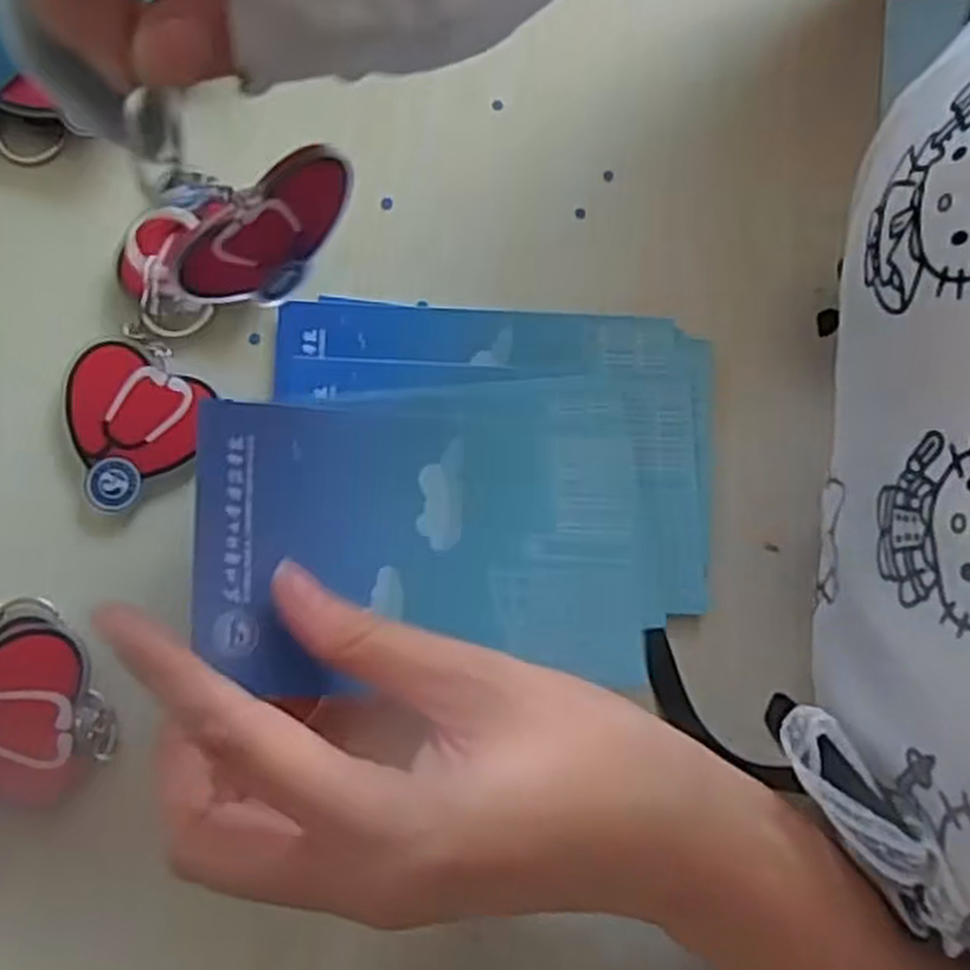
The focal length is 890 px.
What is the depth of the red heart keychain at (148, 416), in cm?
28.8
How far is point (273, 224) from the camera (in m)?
0.230
